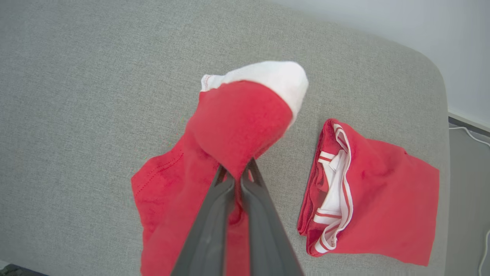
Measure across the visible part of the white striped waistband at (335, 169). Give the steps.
True span ≈ 14.2 cm
Opposite edges: (330, 250), (339, 125)
Span in the image = sqrt((339 - 330)^2 + (250 - 125)^2) = 125 px
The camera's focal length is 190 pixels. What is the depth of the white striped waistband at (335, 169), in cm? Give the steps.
Distance = focal length * true span / span in the image = 190 * 14.2 / 125 = 21.6 cm
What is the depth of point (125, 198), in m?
0.227
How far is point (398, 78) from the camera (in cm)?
32.7
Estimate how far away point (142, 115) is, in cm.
24.0
